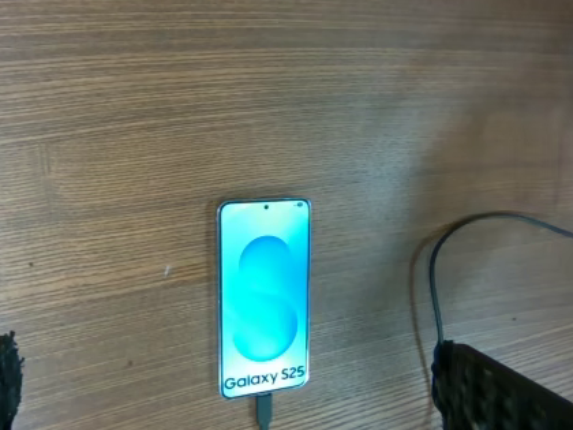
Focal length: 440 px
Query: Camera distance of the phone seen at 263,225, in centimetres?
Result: 31.2 cm
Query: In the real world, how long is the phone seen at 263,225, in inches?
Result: 5.7 in
